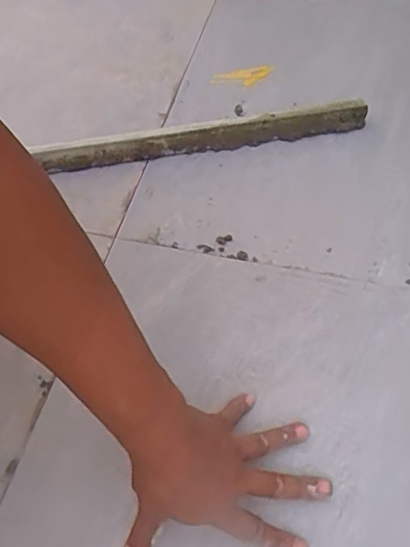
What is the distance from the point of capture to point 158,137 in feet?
2.205

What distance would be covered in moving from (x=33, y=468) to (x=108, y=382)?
190 mm

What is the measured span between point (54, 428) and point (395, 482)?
12.01 inches

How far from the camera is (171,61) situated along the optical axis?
0.790 meters

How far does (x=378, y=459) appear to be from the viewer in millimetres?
497

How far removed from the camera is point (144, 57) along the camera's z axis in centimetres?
79.1

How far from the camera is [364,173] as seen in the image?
0.686m

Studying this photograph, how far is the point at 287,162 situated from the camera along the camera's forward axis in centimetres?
70.2

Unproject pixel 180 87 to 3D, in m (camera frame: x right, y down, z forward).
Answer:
(-0.035, -0.265, 0.759)

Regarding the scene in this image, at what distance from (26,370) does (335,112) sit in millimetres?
492

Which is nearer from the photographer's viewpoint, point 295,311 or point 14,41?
point 295,311

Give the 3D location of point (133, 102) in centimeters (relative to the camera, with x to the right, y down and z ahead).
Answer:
(-9.9, -23.8, 74.4)

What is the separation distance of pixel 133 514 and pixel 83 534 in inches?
1.65

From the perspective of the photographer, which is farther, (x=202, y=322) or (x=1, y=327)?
(x=202, y=322)

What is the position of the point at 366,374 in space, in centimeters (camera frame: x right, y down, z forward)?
(15.8, 9.8, 54.2)

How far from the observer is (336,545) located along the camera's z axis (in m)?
0.460

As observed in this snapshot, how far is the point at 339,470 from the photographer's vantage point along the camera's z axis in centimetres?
49.2

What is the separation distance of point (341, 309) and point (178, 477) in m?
0.264

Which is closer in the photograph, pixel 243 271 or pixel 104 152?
pixel 243 271

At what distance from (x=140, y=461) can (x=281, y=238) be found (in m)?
0.319

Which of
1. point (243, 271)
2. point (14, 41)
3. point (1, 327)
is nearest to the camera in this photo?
point (1, 327)

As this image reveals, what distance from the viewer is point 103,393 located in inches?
14.19

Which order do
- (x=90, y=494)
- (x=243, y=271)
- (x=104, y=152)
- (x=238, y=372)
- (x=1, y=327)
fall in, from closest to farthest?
1. (x=1, y=327)
2. (x=90, y=494)
3. (x=238, y=372)
4. (x=243, y=271)
5. (x=104, y=152)
